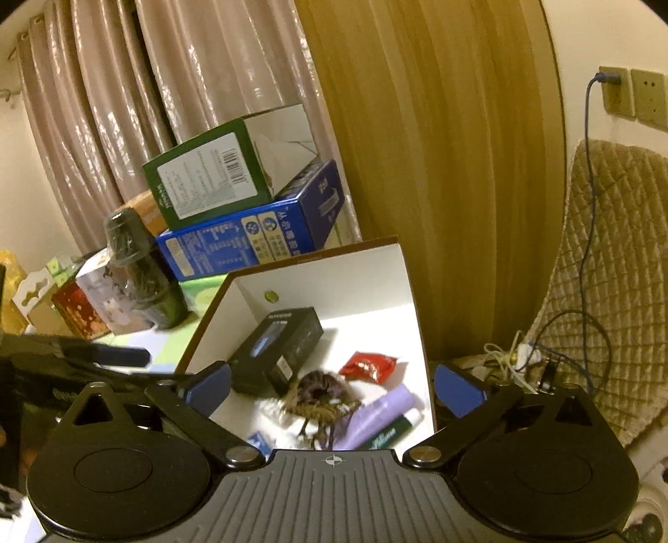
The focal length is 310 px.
<question>Camera-to-spot at pixel (x=297, y=443) range? Answer in a sentence.</question>
<answer>That's 11.6 in.</answer>
<question>Relative to the camera, is the spot at pixel (x=467, y=216) nearer than the spot at pixel (x=417, y=353)? (yes/no)</question>
<answer>No.</answer>
<question>What's the camera depth reading for the spot at pixel (x=329, y=368)? Answer in a sentence.</question>
<answer>The spot at pixel (x=329, y=368) sits about 15.5 in away.</answer>
<question>Distance from the spot at pixel (x=467, y=216) to the spot at pixel (x=329, y=368)? Tell me briefly.</question>
<answer>Straight line: 17.1 in.</answer>
<question>From where the camera sits, does the spot at pixel (x=329, y=237) lie nearer than the spot at pixel (x=511, y=412)? (yes/no)</question>
<answer>No.</answer>
<question>For this image, determine the depth of the spot at pixel (x=236, y=135). Answer in a sentence.</question>
<answer>Its depth is about 13.8 in.</answer>
